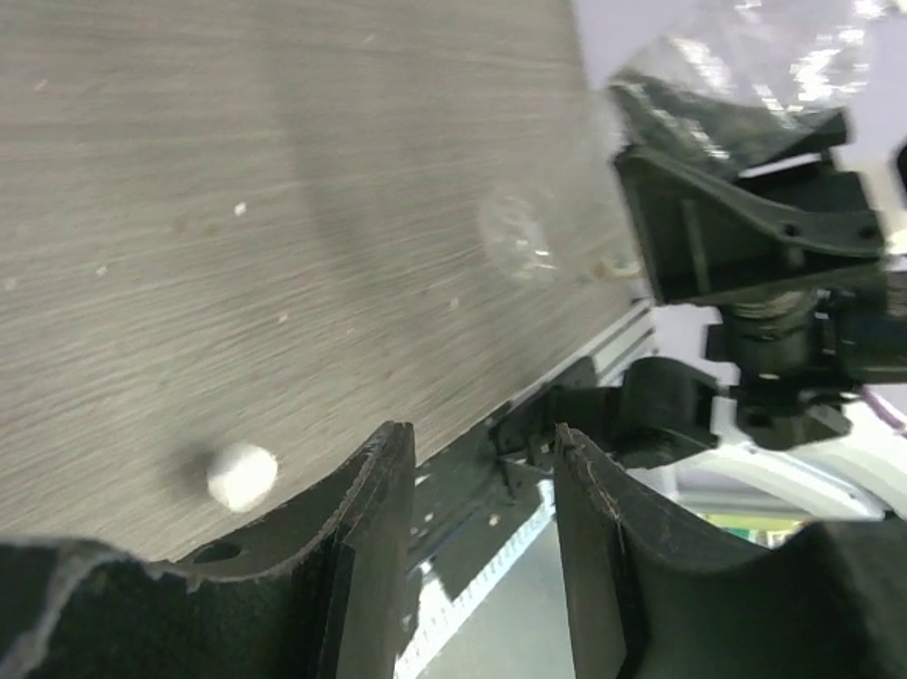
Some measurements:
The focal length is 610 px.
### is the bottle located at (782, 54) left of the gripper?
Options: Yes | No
No

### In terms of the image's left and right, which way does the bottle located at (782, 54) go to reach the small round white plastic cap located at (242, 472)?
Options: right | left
left

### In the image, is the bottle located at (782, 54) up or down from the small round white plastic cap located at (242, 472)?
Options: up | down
up

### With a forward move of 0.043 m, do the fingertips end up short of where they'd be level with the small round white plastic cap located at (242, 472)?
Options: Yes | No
Yes

